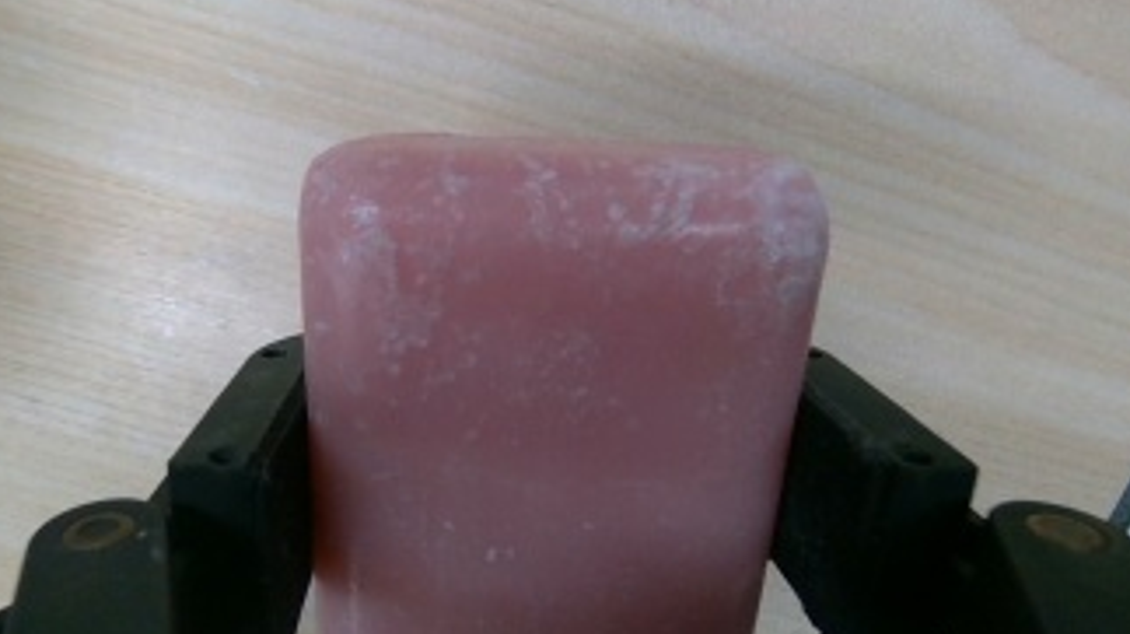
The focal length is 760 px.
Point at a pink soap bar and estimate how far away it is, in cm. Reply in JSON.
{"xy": [565, 285], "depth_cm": 7.0}
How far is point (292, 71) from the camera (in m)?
0.126
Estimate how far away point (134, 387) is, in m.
0.144
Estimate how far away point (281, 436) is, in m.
0.077
